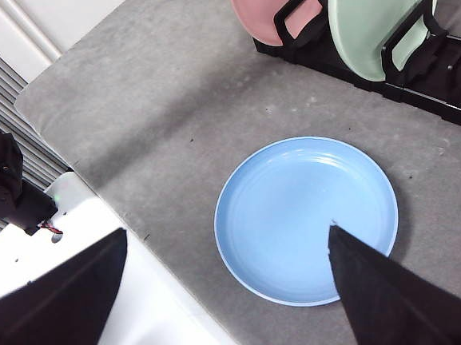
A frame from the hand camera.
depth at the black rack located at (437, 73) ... 45 cm
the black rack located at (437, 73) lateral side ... Right
